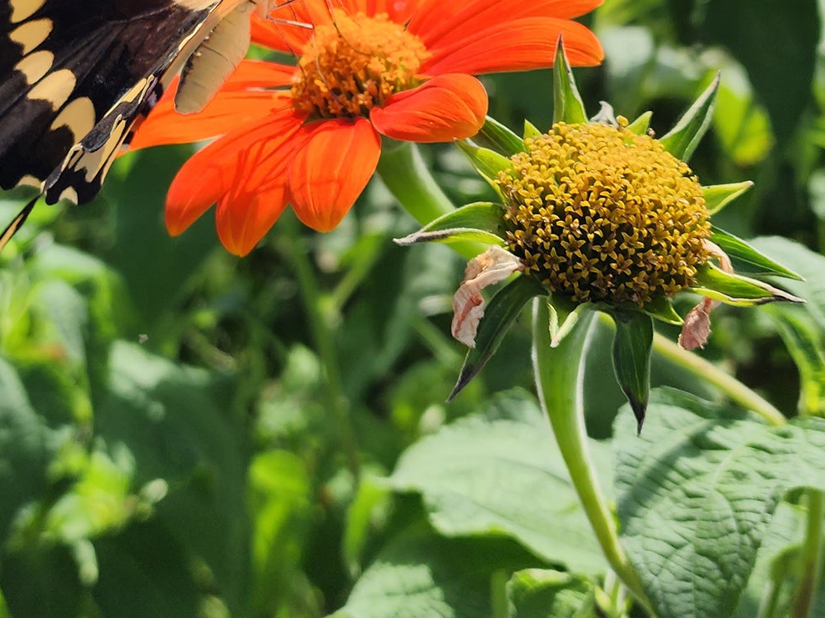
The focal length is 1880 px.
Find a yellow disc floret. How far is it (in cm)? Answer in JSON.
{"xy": [606, 216], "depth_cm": 20.0}
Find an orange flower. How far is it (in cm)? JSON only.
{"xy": [364, 83], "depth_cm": 24.2}
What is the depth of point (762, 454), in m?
0.21
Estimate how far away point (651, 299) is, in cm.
20.2
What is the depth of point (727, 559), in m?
0.20
